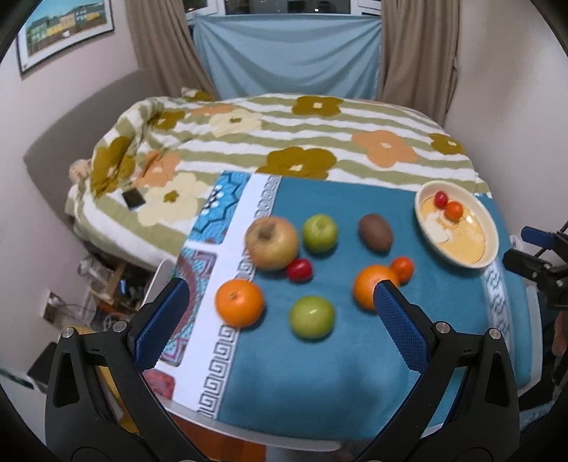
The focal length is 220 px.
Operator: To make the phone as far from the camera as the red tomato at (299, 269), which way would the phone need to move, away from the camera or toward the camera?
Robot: toward the camera
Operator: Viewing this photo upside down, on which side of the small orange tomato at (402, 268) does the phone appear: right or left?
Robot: right
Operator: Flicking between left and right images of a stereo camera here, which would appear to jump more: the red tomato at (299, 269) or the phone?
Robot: the red tomato
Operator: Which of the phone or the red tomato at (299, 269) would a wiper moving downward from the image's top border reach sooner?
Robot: the phone
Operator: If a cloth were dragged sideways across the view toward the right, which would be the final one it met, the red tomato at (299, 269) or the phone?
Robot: the red tomato
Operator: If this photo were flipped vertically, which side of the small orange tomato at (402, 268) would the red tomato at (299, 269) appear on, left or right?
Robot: left
